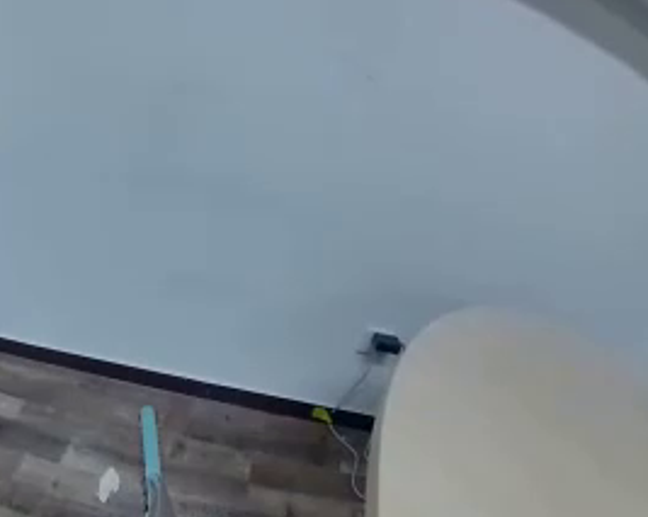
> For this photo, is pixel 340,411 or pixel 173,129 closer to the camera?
Pixel 173,129
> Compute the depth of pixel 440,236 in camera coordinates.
100.0 cm
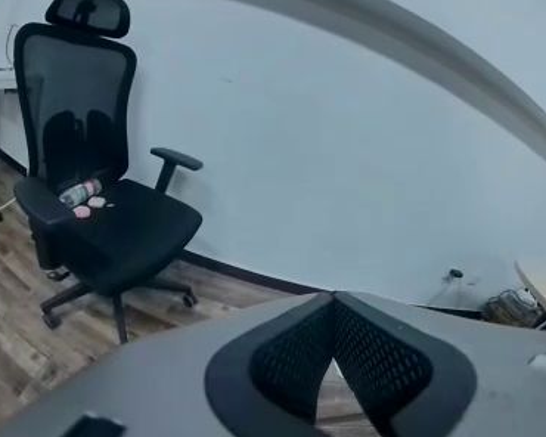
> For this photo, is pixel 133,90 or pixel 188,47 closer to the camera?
Pixel 188,47
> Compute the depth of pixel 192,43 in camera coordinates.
81.8 cm
